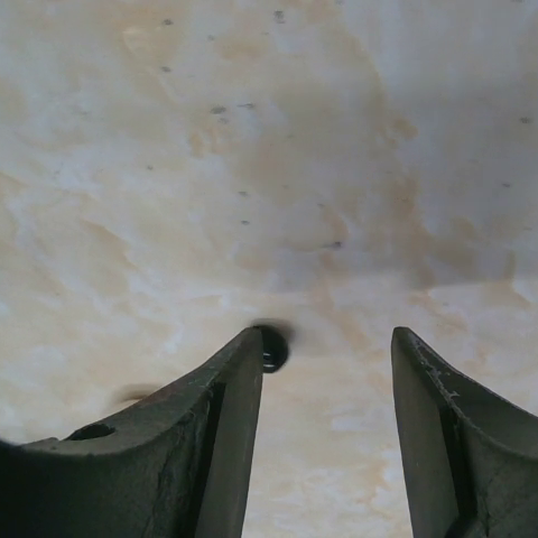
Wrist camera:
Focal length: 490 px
L/R offset to the blurred earbud @ (274, 346) ... Left by 20mm.
the blurred earbud @ (274, 346) observed depth ... 174mm.
